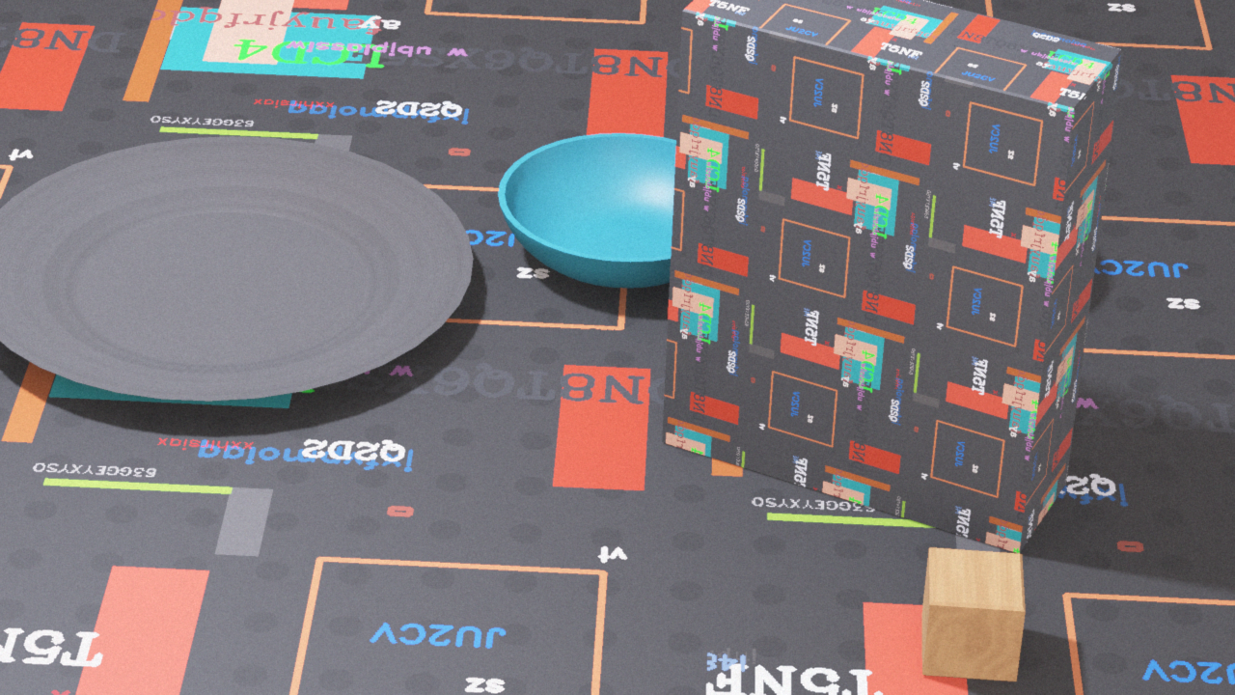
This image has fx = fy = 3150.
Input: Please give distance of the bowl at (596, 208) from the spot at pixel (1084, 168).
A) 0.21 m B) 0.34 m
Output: B) 0.34 m
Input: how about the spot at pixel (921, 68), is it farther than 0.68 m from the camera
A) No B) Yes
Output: B) Yes
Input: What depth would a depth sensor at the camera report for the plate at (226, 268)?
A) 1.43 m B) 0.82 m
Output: A) 1.43 m
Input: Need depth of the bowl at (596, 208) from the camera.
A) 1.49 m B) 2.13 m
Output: A) 1.49 m
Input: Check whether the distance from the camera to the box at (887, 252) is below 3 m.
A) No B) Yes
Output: B) Yes
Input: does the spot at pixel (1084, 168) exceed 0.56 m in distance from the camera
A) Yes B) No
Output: A) Yes
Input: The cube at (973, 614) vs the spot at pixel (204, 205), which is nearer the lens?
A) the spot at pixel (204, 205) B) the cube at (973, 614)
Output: B) the cube at (973, 614)
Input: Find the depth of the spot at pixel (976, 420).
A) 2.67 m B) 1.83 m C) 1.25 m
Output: C) 1.25 m
